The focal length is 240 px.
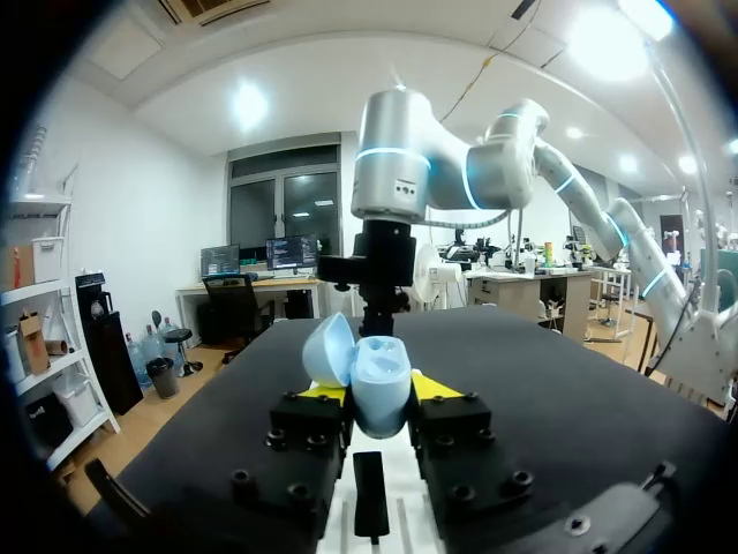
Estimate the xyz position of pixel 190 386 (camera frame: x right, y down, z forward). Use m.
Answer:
(-1.493, 0.821, 1.349)

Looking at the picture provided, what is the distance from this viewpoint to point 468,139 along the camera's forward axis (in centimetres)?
257.9

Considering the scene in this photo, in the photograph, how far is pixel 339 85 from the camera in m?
1.644

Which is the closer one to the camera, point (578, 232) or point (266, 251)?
point (266, 251)

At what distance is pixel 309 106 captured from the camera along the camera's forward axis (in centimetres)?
192.4

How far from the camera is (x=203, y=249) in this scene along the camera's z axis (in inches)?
86.74

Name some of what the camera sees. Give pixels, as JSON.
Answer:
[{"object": "lid", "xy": [328, 347]}, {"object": "light blue earbud case", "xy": [378, 372]}]

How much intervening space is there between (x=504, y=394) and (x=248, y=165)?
11.748ft

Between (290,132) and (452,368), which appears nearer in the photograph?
(452,368)

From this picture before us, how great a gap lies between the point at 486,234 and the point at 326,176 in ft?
6.860

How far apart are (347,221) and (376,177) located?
260.5 centimetres

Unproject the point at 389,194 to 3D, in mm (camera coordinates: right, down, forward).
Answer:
(10, -98, 260)

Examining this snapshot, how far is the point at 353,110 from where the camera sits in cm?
210.2

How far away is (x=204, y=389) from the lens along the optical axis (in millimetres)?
273

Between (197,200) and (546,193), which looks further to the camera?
(546,193)

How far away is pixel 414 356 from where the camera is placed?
40.8 centimetres

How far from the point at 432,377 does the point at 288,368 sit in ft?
0.770

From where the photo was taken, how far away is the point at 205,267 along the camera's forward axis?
7.264 ft
